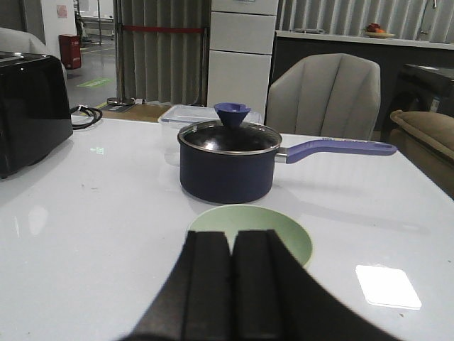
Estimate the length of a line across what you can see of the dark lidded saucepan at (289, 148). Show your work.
Physical size ~ 31.7 cm
Edge pixels: (180, 156), (383, 143)
Apparent size = sqrt((383 - 180)**2 + (156 - 143)**2) = 203 px
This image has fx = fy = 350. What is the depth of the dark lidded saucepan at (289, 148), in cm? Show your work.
Distance from the camera = focal length * physical size / apparent size = 350 * 31.7 / 203 = 54.7 cm
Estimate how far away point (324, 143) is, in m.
0.55
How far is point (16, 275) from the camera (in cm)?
37.5
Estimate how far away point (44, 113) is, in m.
0.64
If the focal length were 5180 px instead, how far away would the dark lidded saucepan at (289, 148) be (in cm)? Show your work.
Distance from the camera = focal length * physical size / apparent size = 5180 * 31.7 / 203 = 808.9 cm
